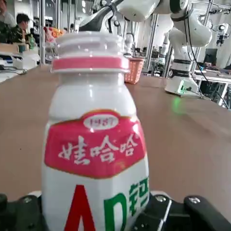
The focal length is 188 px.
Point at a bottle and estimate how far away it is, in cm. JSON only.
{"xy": [95, 145], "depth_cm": 7.4}
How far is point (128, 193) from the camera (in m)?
0.083
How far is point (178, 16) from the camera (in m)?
0.911
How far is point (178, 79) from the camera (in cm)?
114.0
